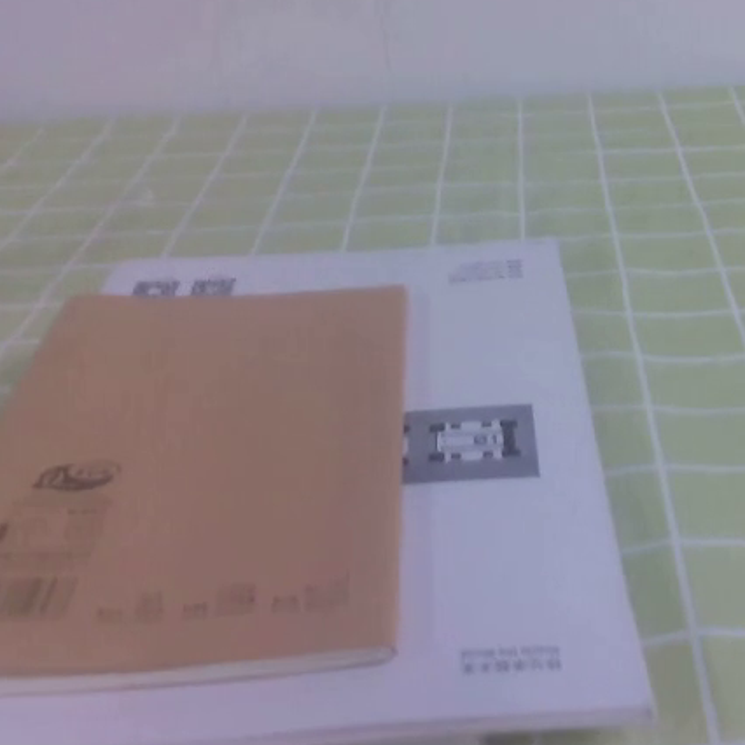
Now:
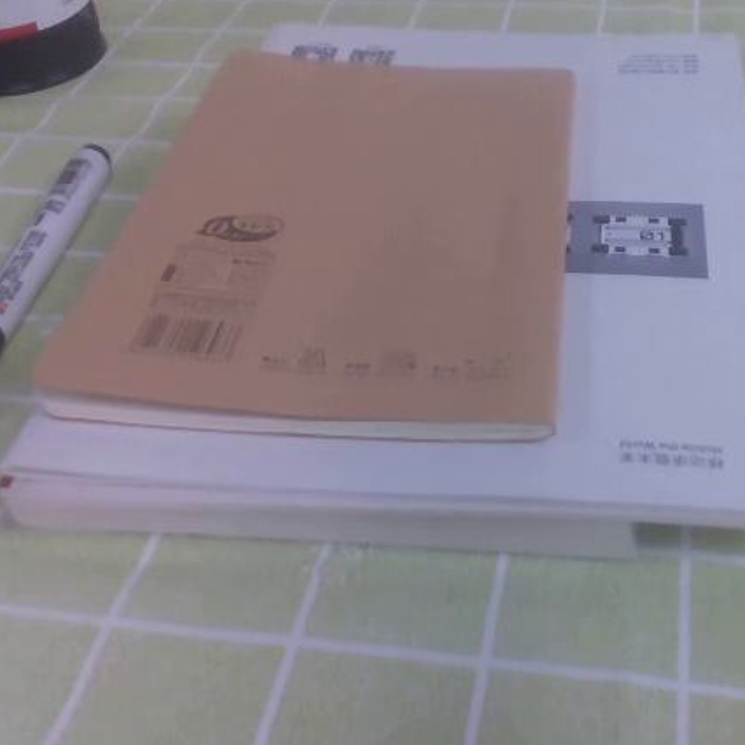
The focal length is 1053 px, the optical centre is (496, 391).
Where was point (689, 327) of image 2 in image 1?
[523, 527]
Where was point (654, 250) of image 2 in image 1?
[488, 454]
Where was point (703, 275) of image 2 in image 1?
[535, 473]
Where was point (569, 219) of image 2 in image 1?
[405, 431]
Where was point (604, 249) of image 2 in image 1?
[440, 457]
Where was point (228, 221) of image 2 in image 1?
[64, 470]
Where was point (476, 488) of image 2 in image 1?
[319, 722]
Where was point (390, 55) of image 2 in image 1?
[231, 283]
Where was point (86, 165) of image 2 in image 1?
out of view
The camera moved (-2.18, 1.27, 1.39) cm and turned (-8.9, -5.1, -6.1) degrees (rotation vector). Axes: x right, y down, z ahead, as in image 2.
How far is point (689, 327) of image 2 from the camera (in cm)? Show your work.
Same point in image 1: (523, 527)
Lens distortion: small
Corrected for the turn = (523, 527) rotated by (8.9, 5.1, 6.1) degrees = (611, 370)
Disparity in x = 611 - 689 = -78 px
Pixels from centre = 611 - 496 = 115 px
Depth = (focal length · move right - pixels from centre · move ahead) / disparity = (1053 · (-2.18) - 115 · 1.39) / (-78) = (-2295.54 - 159.85) / (-78) = -2455.39 / (-78) = 31.5 cm
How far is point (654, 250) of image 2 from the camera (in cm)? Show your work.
Same point in image 1: (488, 454)
Lens distortion: small
Corrected for the turn = (488, 454) rotated by (8.9, 5.1, 6.1) degrees = (584, 294)
Disparity in x = 584 - 654 = -70 px
Pixels from centre = 584 - 496 = 88 px
Depth = (focal length · move right - pixels from centre · move ahead) / disparity = (1053 · (-2.18) - 88 · 1.39) / (-70) = (-2295.54 - 122.32) / (-70) = -2417.86 / (-70) = 34.5 cm
